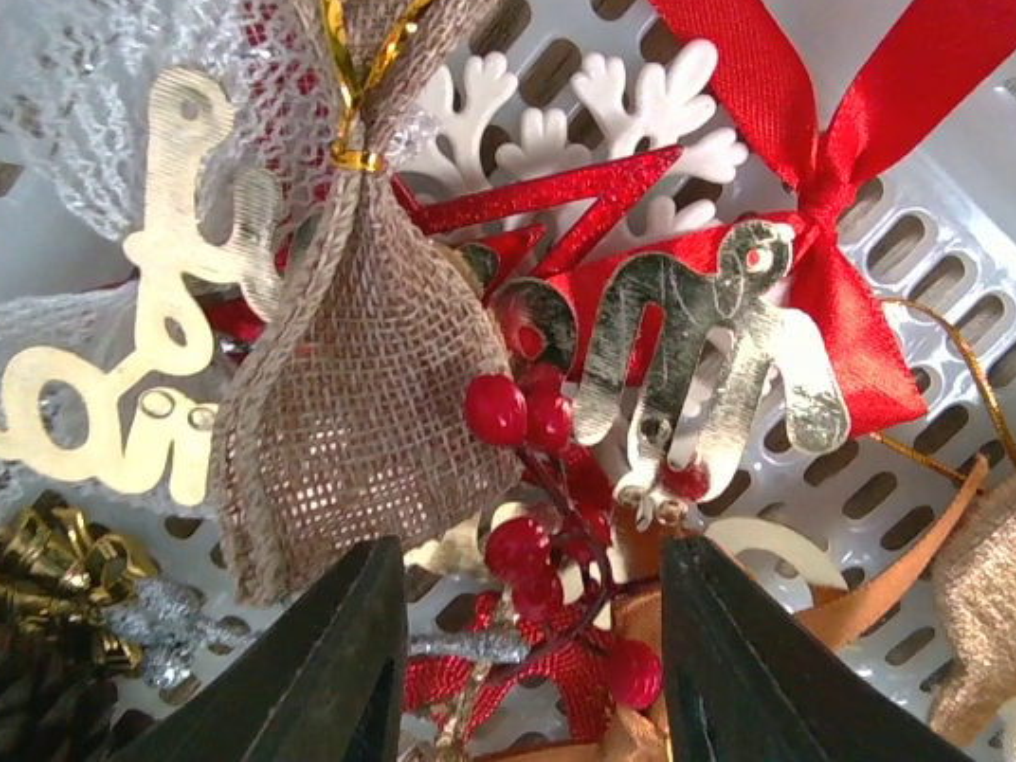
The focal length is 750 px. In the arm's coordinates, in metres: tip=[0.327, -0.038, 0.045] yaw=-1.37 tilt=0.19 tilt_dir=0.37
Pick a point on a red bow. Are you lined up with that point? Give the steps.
Red bow: at (979, 8)
Spot straight below the gripper: (536, 532)
Gap right in the picture ≈ 0.051 m
Gap up in the picture ≈ 0.069 m
Picture right, in the arm's axes = (cos(yaw), sin(yaw)) = (cos(-1.37), sin(-1.37)) = (0.199, -0.980)
Picture up, in the arm's axes = (-sin(yaw), cos(yaw)) = (0.980, 0.199)
Move = gap right * picture right + gap up * picture up = 0.051 * (0.199, -0.980) + 0.069 * (0.980, 0.199) = (0.078, -0.036) m
Goal = tip + move = (0.327, -0.038) + (0.078, -0.036) = (0.405, -0.074) m
Distance to move = sqrt(0.078^2 + (-0.036)^2) = 0.086 m
Lined up (within 0.02 m)? 0.086 >= 0.02, so no
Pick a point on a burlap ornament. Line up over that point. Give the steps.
Burlap ornament: at (345, 444)
Spot straight below the gripper: (536, 532)
Gap right in the picture ≈ -0.024 m
Gap up in the picture ≈ 0.018 m
Picture right, in the arm's axes = (cos(yaw), sin(yaw)) = (cos(-1.37), sin(-1.37)) = (0.199, -0.980)
Picture up, in the arm's axes = (-sin(yaw), cos(yaw)) = (0.980, 0.199)
Move = gap right * picture right + gap up * picture up = -0.024 * (0.199, -0.980) + 0.018 * (0.980, 0.199) = (0.013, 0.027) m
Goal = tip + move = (0.327, -0.038) + (0.013, 0.027) = (0.340, -0.011) m
Distance to move = sqrt(0.013^2 + 0.027^2) = 0.030 m
Lined up to begin with (within 0.02 m)? 0.030 >= 0.02, so no
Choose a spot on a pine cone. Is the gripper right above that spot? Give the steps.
Pine cone: at (0, 694)
Spot straight below the gripper: (536, 532)
Gap right in the picture ≈ -0.082 m
Gap up in the picture ≈ -0.025 m
Picture right, in the arm's axes = (cos(yaw), sin(yaw)) = (cos(-1.37), sin(-1.37)) = (0.199, -0.980)
Picture up, in the arm's axes = (-sin(yaw), cos(yaw)) = (0.980, 0.199)
Move = gap right * picture right + gap up * picture up = -0.082 * (0.199, -0.980) + (-0.025) * (0.980, 0.199) = (-0.041, 0.075) m
Goal = tip + move = (0.327, -0.038) + (-0.041, 0.075) = (0.286, 0.037) m
Distance to move = sqrt((-0.041)^2 + 0.075^2) = 0.085 m
Lined up (within 0.02 m)? 0.085 >= 0.02, so no
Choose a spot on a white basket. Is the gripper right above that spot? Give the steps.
White basket: at (982, 222)
Spot straight below the gripper: (536, 532)
Gap right in the picture ≈ 0.068 m
Gap up in the picture ≈ 0.042 m
Picture right, in the arm's axes = (cos(yaw), sin(yaw)) = (cos(-1.37), sin(-1.37)) = (0.199, -0.980)
Picture up, in the arm's axes = (-sin(yaw), cos(yaw)) = (0.980, 0.199)
Move = gap right * picture right + gap up * picture up = 0.068 * (0.199, -0.980) + 0.042 * (0.980, 0.199) = (0.055, -0.058) m
Goal = tip + move = (0.327, -0.038) + (0.055, -0.058) = (0.382, -0.096) m
Distance to move = sqrt(0.055^2 + (-0.058)^2) = 0.080 m
Lined up (within 0.02 m)? 0.080 >= 0.02, so no
